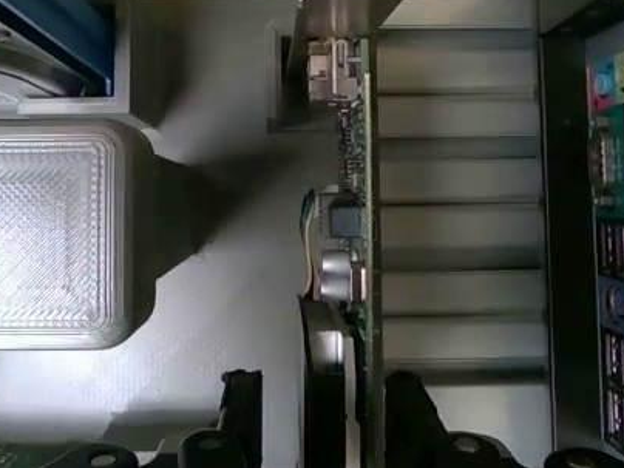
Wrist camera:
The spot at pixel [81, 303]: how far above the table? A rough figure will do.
It's 144 mm up.

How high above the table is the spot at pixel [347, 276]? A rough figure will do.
It's 75 mm up.

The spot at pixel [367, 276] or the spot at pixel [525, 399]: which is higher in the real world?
The spot at pixel [367, 276] is higher.

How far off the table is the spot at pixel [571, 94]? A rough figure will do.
Its height is 18 mm.

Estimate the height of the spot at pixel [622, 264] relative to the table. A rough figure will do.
It's 33 mm up.

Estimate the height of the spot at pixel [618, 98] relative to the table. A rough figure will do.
Its height is 36 mm.

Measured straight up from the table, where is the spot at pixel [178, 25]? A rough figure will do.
Its height is 0 mm.

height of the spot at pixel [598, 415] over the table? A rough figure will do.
Its height is 18 mm.

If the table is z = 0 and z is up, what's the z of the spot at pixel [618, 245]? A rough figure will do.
Its height is 31 mm.

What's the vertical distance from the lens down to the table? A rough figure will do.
The camera is at 217 mm.

